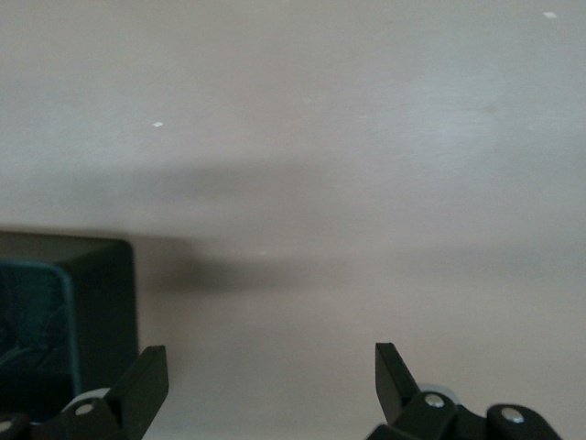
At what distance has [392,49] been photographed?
28.7cm

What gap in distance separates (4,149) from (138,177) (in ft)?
0.44

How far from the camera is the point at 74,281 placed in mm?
252

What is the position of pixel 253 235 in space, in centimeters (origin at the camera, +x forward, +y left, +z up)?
(32.9, 3.9, -1.3)

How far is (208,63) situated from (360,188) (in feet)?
0.56

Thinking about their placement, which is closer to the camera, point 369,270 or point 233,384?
point 369,270

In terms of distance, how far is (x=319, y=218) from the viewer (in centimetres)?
32.0

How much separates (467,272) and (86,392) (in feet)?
1.09

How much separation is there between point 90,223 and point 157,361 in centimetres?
25.5

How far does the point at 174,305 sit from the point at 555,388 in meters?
0.37

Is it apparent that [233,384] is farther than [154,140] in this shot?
Yes

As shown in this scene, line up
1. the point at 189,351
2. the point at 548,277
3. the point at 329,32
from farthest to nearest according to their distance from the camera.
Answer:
the point at 189,351 > the point at 548,277 > the point at 329,32

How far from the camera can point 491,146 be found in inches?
11.59

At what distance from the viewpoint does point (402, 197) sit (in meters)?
0.31

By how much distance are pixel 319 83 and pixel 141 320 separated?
0.29 m

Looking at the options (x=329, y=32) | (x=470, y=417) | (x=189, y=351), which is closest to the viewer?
(x=470, y=417)

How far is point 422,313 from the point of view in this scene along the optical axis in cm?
32.9

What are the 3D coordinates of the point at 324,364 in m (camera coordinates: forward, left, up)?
(0.349, -0.029, -0.141)

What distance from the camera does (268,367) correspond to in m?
0.35

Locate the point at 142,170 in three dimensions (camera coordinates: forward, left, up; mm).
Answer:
(327, 141, 48)

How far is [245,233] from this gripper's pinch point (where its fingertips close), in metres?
0.18

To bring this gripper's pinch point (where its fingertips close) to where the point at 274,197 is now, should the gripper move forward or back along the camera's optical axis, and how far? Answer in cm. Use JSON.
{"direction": "forward", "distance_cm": 15.6}

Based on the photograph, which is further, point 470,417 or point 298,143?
point 298,143

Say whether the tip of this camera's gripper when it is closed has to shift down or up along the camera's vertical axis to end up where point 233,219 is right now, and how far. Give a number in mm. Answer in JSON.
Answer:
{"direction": "up", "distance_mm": 62}

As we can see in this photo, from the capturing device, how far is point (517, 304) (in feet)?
1.05

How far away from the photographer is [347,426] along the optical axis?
36.0 centimetres

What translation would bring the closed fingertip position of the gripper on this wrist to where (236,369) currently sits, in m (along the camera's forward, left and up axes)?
(0.195, 0.049, -0.091)
